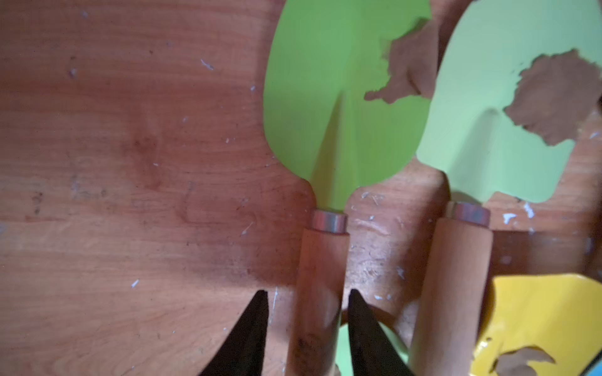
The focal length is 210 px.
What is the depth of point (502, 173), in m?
0.103
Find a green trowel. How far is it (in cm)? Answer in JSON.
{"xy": [490, 155], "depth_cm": 10.1}
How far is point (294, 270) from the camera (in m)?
0.112
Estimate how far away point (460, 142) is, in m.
0.103
